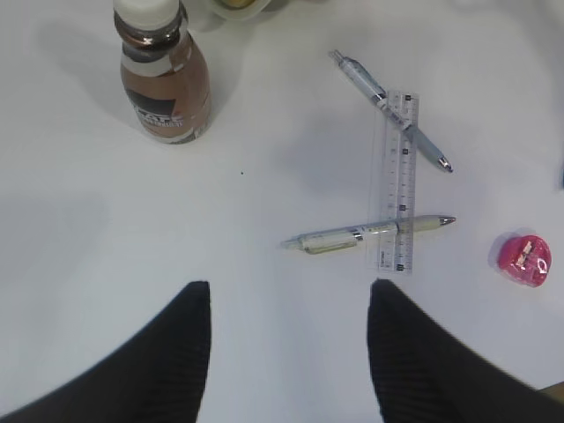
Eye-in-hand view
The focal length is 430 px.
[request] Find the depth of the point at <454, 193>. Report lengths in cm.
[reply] 38.5 centimeters.
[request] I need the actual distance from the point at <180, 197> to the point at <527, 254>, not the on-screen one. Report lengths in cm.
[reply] 29.3 centimeters.
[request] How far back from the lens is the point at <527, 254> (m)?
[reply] 0.368 meters.
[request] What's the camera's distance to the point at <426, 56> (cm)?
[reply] 40.9 centimeters.
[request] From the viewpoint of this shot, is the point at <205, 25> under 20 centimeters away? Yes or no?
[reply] No.
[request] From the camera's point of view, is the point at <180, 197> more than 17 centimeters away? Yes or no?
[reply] Yes.
